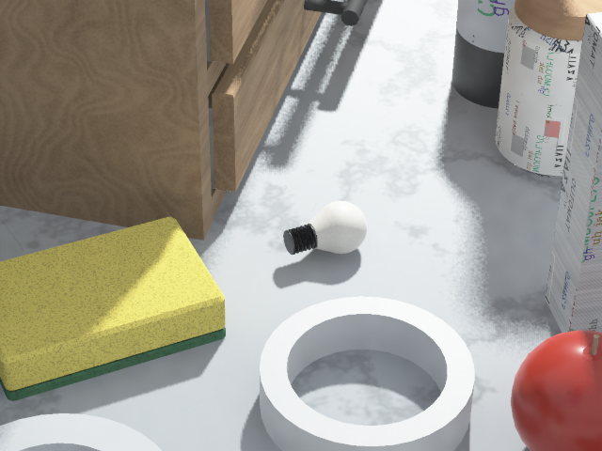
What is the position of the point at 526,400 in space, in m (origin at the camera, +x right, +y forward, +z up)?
(0.100, 0.685, -0.078)

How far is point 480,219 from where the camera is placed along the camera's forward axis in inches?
33.70

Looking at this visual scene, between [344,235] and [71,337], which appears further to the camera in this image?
[344,235]

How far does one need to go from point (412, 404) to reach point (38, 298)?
7.49 inches

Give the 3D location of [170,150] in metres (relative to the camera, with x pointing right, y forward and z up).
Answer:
(-0.068, 0.807, 0.039)

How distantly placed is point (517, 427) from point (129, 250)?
0.725 feet

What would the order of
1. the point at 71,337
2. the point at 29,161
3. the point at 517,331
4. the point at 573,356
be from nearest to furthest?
the point at 573,356 → the point at 71,337 → the point at 517,331 → the point at 29,161

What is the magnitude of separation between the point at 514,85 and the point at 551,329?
0.492 ft

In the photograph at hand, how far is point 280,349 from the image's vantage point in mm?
737

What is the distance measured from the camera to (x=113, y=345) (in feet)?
2.45

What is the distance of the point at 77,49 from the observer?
0.78 m

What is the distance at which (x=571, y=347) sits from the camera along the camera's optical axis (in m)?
0.69

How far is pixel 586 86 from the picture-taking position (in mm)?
706

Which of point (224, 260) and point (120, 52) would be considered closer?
point (120, 52)

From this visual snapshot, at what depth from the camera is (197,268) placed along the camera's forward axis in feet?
2.55

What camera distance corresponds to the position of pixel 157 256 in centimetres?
78.4

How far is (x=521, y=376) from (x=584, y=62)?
5.75 inches

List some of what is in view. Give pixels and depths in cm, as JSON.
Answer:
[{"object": "sponge", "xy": [103, 306], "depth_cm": 75.4}]
